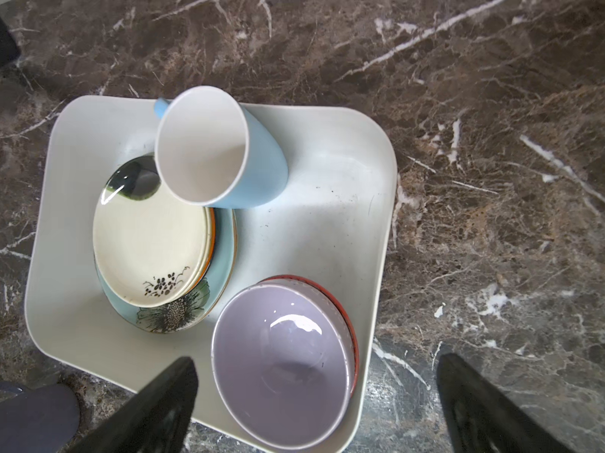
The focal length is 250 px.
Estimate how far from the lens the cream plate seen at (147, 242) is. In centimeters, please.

30.1 cm

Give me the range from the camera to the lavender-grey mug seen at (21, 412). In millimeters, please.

327 mm

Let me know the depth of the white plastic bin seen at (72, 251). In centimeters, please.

31.7 cm

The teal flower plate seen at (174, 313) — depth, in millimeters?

305 mm

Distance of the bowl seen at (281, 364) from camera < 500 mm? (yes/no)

yes

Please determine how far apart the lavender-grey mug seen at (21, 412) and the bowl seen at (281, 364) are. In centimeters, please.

34.6 cm

